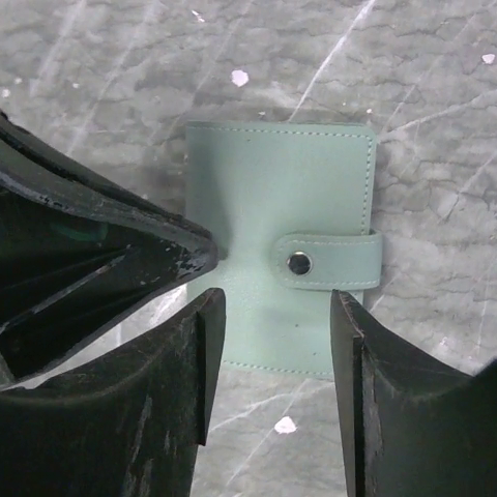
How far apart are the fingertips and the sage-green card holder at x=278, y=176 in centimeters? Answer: My estimate: 6.0 cm.
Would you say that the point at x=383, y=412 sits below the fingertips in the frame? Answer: Yes.
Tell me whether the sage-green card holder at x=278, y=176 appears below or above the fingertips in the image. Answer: The sage-green card holder at x=278, y=176 appears above the fingertips in the image.
